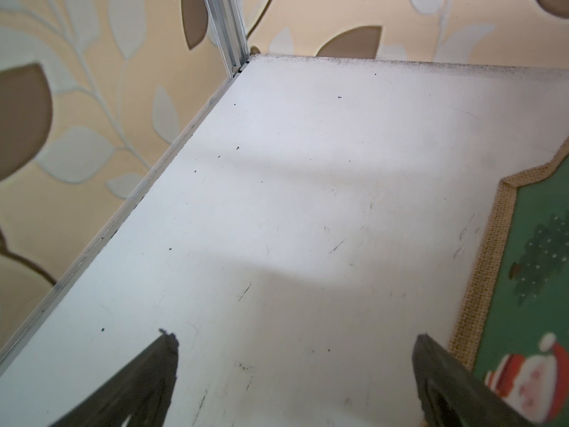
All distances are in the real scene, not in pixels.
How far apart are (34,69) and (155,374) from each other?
0.27 m

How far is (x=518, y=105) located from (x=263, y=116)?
0.29 meters

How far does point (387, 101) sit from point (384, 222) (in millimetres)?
163

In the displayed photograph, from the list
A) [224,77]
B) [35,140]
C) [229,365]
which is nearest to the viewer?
[229,365]

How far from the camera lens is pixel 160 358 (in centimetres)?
8.4

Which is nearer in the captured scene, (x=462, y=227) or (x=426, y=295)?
(x=426, y=295)

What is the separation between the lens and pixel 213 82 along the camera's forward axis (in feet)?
1.35

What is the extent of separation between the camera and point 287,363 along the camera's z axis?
0.504 feet

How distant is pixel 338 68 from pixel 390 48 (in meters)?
0.09

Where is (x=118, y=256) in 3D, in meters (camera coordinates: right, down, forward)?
(-0.147, 0.036, 0.219)

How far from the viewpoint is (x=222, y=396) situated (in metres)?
0.15

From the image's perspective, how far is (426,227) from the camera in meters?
0.19

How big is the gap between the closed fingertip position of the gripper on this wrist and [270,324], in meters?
0.08

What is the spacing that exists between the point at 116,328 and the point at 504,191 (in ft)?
1.06

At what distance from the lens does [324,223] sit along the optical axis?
20.5cm

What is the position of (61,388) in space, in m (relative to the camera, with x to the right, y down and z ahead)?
(-0.150, 0.110, 0.168)

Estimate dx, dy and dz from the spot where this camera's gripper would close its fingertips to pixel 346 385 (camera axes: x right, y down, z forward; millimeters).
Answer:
(33, 47, 47)

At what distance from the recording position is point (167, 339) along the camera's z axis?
0.294 feet

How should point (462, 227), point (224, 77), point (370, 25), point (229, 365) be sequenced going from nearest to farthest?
point (229, 365) → point (462, 227) → point (370, 25) → point (224, 77)

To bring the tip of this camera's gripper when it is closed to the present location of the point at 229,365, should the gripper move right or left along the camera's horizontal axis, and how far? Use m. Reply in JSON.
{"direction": "left", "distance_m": 0.040}

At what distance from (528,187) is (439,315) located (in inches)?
4.68

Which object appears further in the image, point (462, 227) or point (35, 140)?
point (35, 140)

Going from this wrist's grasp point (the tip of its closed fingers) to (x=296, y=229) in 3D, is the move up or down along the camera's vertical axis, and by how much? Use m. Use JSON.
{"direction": "up", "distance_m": 0.037}

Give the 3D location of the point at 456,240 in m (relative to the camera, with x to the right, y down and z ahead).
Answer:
(0.134, 0.020, 0.178)

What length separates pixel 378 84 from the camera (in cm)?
30.2

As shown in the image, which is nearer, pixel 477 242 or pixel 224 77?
pixel 477 242

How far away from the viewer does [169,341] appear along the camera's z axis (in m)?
0.09
